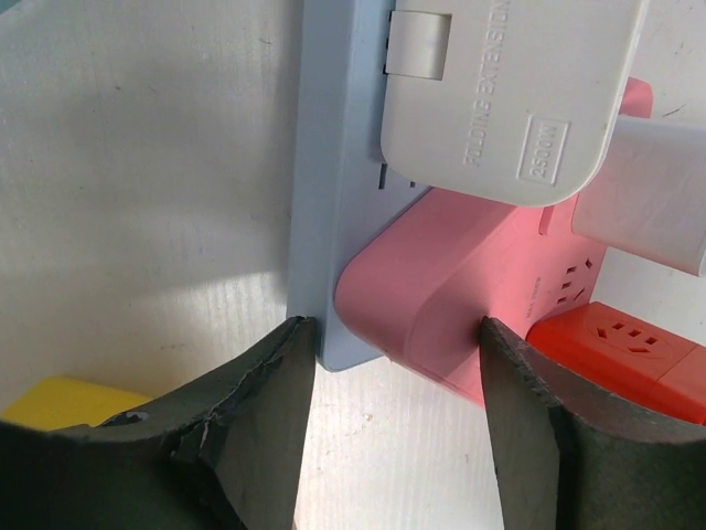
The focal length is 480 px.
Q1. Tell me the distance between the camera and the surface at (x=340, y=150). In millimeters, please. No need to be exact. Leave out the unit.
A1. 134

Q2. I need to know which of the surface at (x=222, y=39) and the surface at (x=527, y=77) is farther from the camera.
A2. surface at (x=222, y=39)

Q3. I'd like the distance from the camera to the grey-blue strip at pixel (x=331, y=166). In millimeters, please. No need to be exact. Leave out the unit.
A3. 138

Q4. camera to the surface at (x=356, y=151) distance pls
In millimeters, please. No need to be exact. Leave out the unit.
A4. 136

